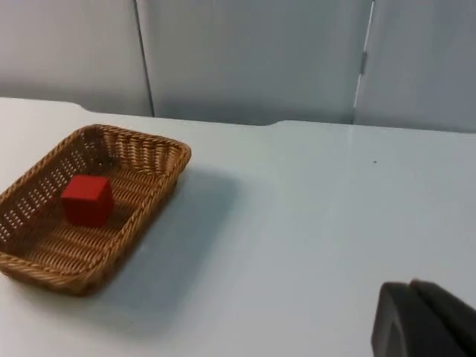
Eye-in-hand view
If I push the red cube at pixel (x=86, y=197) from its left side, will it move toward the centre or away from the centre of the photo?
Toward the centre
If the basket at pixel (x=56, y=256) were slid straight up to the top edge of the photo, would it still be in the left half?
Yes
